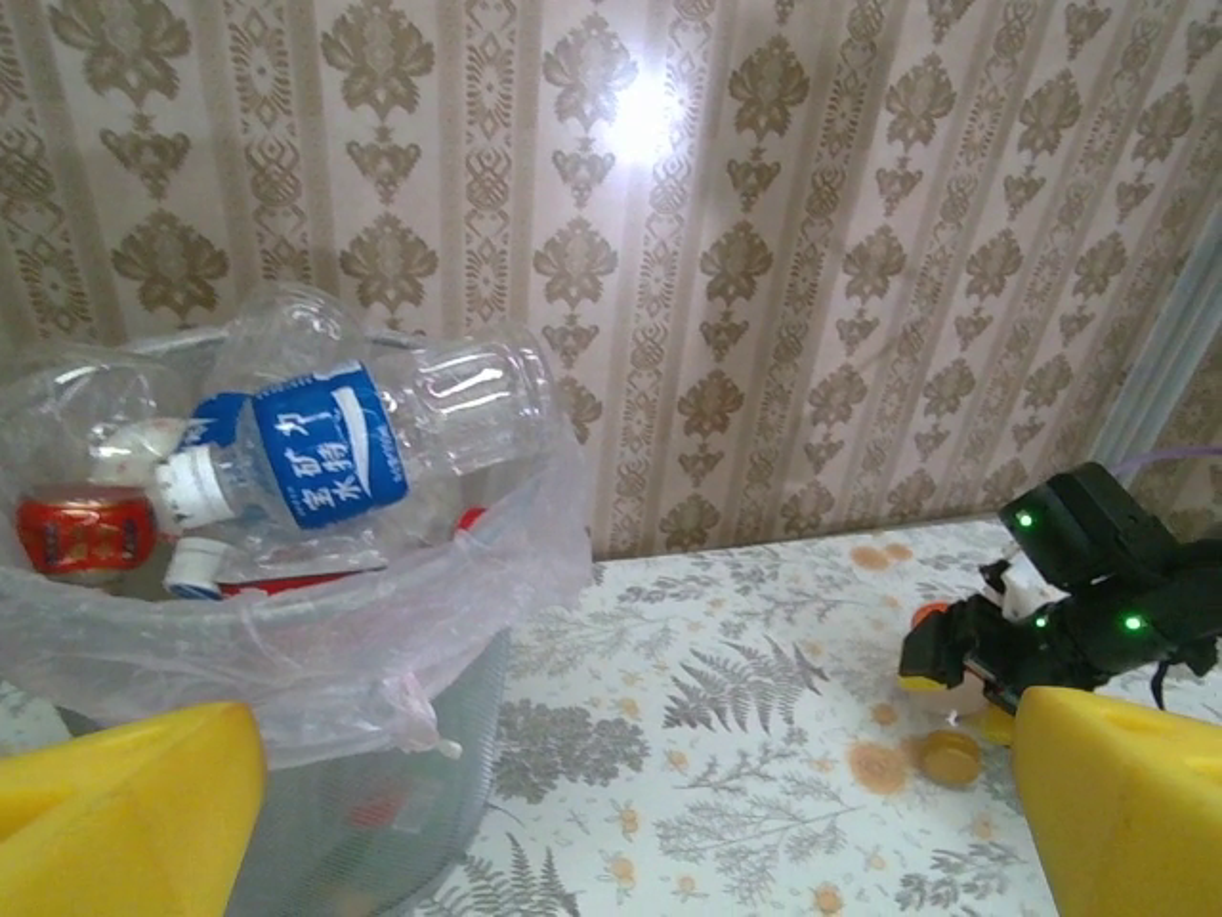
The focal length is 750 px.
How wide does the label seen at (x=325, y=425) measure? The label seen at (x=325, y=425): about 4.6 cm.
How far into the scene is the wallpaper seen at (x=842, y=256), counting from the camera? That's 66.1 cm.
